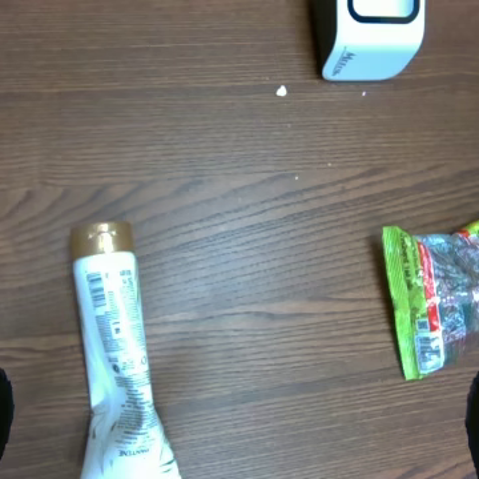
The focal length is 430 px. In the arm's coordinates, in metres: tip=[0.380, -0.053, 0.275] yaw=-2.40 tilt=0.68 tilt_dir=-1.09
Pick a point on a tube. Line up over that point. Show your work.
Tube: at (129, 451)
Spot straight below the gripper: (164, 342)
Gap right in the image ≈ -0.024 m
Gap up in the image ≈ -0.074 m
Image right, in the arm's axes = (cos(yaw), sin(yaw)) = (cos(-2.40), sin(-2.40)) = (-0.737, -0.675)
Image up, in the arm's axes = (-sin(yaw), cos(yaw)) = (0.675, -0.737)
Move = gap right × image right + gap up × image up = -0.024 × (-0.737, -0.675) + (-0.074) × (0.675, -0.737) = (-0.032, 0.071) m
Target = tip + move = (0.380, -0.053) + (-0.032, 0.071) = (0.348, 0.018) m
Length of the move = √((-0.032)² + 0.071²) = 0.078 m
Lined up to begin with (within 0.02 m)? 0.078 ≥ 0.02, so no
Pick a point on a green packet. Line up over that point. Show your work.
Green packet: at (473, 285)
Spot straight below the gripper: (164, 342)
Gap right in the image ≈ 0.267 m
Gap up in the image ≈ 0.051 m
Image right, in the arm's axes = (cos(yaw), sin(yaw)) = (cos(-2.40), sin(-2.40)) = (-0.737, -0.675)
Image up, in the arm's axes = (-sin(yaw), cos(yaw)) = (0.675, -0.737)
Move = gap right × image right + gap up × image up = 0.267 × (-0.737, -0.675) + 0.051 × (0.675, -0.737) = (-0.162, -0.218) m
Target = tip + move = (0.380, -0.053) + (-0.162, -0.218) = (0.218, -0.271) m
Length of the move = √((-0.162)² + (-0.218)²) = 0.272 m
Lined up to begin with (within 0.02 m)? 0.272 ≥ 0.02, so no
